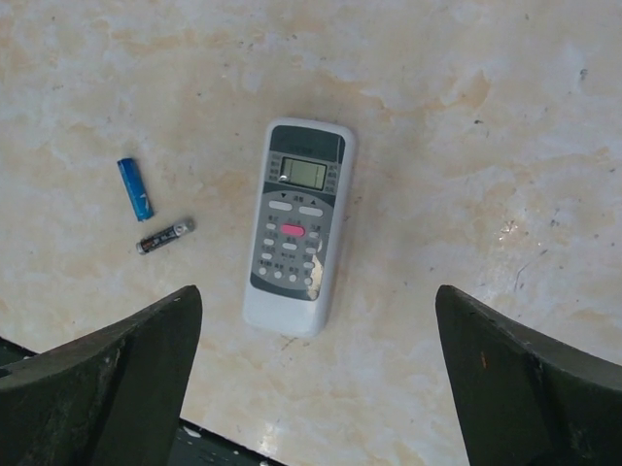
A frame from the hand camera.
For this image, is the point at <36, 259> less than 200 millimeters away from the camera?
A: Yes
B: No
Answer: B: No
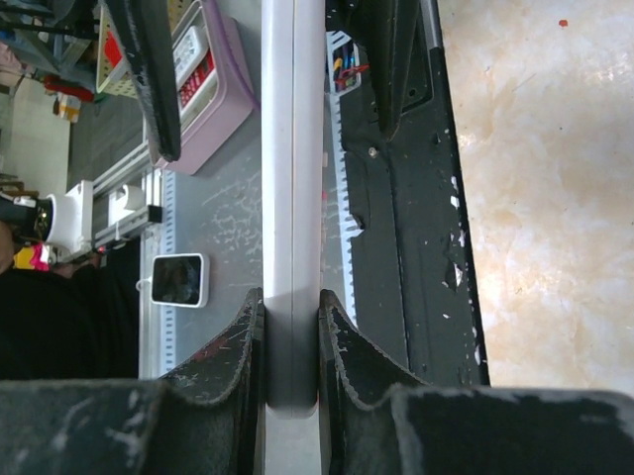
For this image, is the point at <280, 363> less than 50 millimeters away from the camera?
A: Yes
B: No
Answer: B: No
